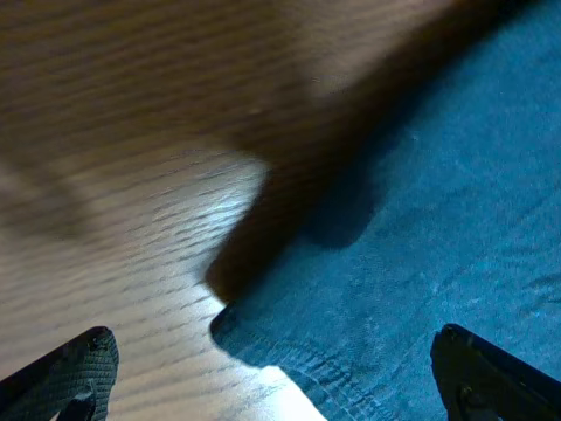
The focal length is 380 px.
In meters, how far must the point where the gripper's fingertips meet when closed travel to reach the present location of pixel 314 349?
0.05

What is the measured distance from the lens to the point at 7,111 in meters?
0.10

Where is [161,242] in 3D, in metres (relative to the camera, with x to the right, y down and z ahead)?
(-0.039, 0.010, 0.123)

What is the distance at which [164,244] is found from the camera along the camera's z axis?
0.12 meters

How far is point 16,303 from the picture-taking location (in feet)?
0.40

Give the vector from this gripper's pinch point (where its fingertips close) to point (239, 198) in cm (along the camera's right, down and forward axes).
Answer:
(-1.2, -3.8, 2.8)

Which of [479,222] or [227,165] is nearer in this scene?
[227,165]

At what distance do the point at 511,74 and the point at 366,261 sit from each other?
0.252 feet

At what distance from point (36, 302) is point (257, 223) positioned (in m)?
0.08

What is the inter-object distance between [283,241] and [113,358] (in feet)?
0.21

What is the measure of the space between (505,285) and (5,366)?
190 mm

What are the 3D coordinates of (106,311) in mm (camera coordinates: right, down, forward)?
(-59, 34, 128)

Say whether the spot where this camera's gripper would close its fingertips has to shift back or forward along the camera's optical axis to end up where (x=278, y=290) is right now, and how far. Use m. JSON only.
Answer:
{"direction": "forward", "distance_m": 0.037}

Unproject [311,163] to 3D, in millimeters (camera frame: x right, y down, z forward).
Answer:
(10, -15, 124)

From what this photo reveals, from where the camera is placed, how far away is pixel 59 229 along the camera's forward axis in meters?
0.12

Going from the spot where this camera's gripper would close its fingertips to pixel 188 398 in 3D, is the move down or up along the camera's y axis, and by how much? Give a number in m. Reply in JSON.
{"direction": "down", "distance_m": 0.040}

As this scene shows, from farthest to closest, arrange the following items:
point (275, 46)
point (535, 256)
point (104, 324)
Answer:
point (535, 256) > point (104, 324) > point (275, 46)

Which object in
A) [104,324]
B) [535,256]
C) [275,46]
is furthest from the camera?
[535,256]

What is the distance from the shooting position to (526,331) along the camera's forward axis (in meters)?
0.17

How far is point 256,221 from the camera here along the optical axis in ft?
0.42

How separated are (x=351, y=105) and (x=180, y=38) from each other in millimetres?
54

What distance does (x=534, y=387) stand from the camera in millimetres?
62

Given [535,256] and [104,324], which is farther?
[535,256]

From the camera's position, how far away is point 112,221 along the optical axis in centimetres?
11.8

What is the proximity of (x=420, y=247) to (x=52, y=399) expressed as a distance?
0.389ft

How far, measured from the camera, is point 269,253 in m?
0.13
